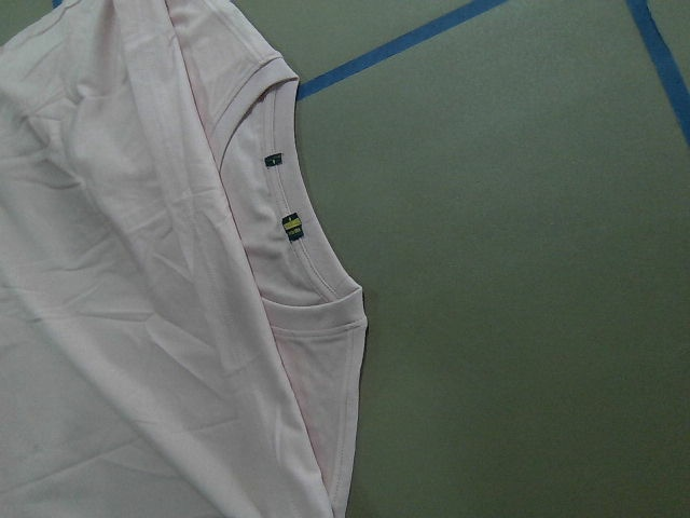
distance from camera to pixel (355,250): 32.3cm
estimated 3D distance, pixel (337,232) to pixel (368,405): 11.1cm
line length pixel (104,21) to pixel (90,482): 36.8cm
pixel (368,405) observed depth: 31.1cm
